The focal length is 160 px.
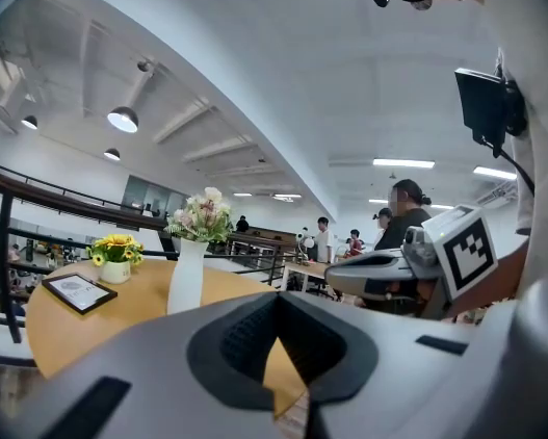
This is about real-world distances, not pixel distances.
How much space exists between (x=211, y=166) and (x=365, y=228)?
620.5 centimetres

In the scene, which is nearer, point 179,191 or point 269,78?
point 269,78

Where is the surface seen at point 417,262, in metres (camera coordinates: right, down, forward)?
(0.153, 0.046, 0.130)

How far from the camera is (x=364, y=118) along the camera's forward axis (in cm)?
239.8

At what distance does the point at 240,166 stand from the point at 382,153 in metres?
4.358

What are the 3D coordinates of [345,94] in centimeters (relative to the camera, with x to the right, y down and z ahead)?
(117.8, -206.0, 203.2)

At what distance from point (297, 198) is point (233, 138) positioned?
3237mm

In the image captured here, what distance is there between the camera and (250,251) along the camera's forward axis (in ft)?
14.739

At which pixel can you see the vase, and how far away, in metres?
(186, 276), 0.343 metres

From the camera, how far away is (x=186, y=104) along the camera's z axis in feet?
9.373

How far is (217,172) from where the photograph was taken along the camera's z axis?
5.846m

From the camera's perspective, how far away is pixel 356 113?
2.364m

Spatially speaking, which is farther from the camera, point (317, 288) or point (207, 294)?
point (317, 288)

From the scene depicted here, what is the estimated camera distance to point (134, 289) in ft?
1.251

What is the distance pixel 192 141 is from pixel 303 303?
549.5 cm

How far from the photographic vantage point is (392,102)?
1.866m

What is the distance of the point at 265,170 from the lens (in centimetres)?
496.3

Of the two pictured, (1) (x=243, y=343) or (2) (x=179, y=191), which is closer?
(1) (x=243, y=343)
